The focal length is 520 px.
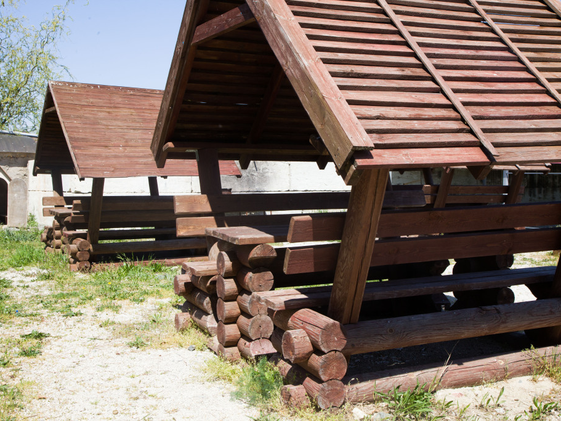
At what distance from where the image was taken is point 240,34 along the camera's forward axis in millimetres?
5494

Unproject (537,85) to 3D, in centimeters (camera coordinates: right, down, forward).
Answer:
(214, -104, 436)

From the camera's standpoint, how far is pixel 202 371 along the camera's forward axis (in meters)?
4.95

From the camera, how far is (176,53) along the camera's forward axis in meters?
5.42

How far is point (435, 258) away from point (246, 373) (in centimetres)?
194

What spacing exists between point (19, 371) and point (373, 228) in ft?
11.7

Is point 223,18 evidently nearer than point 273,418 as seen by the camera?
No

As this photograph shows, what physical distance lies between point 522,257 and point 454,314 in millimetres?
7649

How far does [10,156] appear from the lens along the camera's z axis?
53.5 ft

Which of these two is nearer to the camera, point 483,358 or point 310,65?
point 310,65

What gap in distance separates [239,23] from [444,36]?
1.79 meters

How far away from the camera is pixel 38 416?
156 inches

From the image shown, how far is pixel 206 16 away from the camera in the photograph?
17.0 ft

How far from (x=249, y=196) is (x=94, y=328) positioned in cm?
249

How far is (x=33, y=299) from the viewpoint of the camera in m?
7.45

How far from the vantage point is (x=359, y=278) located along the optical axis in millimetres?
3941

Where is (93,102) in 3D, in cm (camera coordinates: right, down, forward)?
(-360, -207, 1003)

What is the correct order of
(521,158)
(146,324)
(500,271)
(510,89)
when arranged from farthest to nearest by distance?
(146,324)
(500,271)
(510,89)
(521,158)

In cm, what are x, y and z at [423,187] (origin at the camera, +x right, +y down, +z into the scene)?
(307, -49, 1120)

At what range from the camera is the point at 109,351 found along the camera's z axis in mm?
5561

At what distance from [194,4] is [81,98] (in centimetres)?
578

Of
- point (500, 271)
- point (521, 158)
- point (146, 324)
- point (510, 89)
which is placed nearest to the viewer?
point (521, 158)
